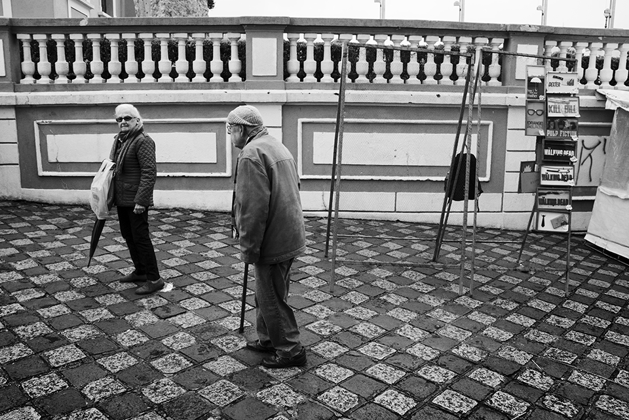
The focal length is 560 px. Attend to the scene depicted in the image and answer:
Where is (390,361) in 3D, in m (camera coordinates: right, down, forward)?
(0.56, 1.13, 4.16)

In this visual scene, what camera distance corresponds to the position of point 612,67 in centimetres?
892

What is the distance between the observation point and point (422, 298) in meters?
5.49

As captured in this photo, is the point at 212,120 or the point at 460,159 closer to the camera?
the point at 460,159

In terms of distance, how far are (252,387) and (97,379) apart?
1040 millimetres

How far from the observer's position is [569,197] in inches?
237

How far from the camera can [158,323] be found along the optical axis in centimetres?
467

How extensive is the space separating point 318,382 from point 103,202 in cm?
278

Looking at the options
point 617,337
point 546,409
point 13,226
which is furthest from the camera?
point 13,226

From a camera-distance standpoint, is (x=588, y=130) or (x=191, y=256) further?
(x=588, y=130)

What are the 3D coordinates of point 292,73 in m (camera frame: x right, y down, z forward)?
(-0.33, -2.05, 8.36)

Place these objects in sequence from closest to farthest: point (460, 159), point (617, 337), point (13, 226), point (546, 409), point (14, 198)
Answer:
point (546, 409), point (617, 337), point (460, 159), point (13, 226), point (14, 198)

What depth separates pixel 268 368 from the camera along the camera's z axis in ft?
13.1

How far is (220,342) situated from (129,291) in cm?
145

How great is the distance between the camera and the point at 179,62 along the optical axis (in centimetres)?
832

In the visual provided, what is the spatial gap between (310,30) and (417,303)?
15.3ft

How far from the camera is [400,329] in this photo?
475cm

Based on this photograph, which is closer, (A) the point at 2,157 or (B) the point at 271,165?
(B) the point at 271,165

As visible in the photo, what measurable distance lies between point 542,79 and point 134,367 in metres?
4.83

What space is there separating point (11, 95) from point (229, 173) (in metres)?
3.46

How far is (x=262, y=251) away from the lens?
3846mm

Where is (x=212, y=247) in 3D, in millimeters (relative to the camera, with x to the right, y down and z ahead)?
(-1253, 463, 6868)

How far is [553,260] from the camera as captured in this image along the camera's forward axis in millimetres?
7141
